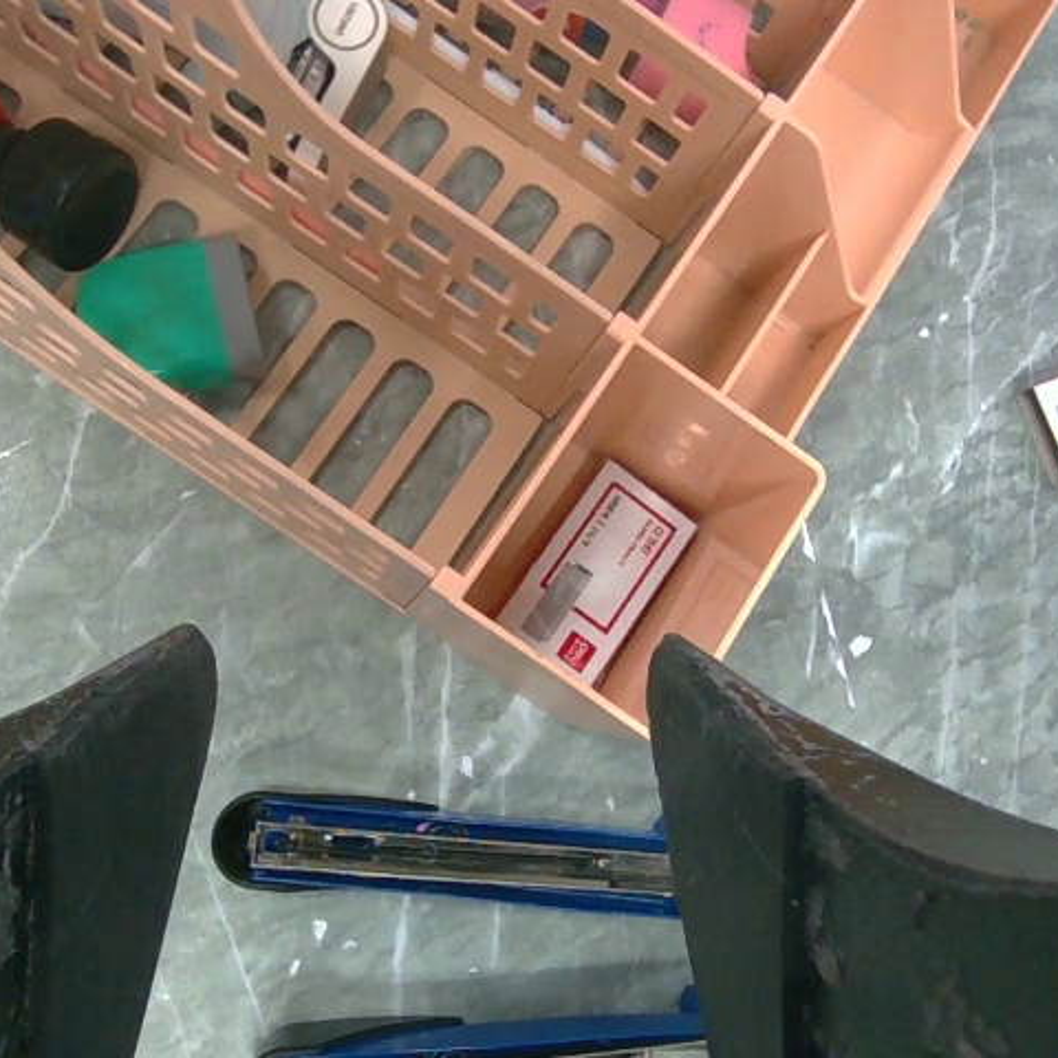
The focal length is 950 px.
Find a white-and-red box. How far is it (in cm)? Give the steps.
Location: (616, 549)
Edges: (551, 539), (647, 606)
Size in pixels = √((647 - 551)² + (606 - 539)²) = 117 px
Actual size ≈ 3.8 cm
Distance from the camera = focal length × actual size / size in pixels = 950 × 3.8 / 117 = 30.9 cm
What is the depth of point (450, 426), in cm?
32.3
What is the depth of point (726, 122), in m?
0.273
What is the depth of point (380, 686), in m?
0.308
